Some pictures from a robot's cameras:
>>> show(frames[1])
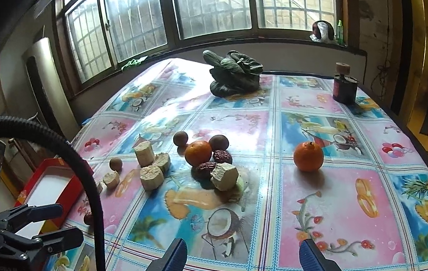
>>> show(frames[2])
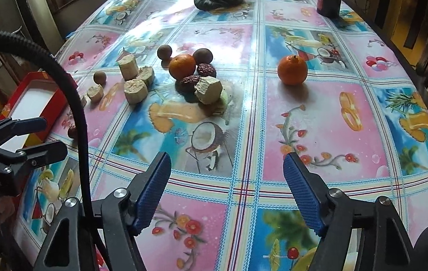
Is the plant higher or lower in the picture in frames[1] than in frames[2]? lower
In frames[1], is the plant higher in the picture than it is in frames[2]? no
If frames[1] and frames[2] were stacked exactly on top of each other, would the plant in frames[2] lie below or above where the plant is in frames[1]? above
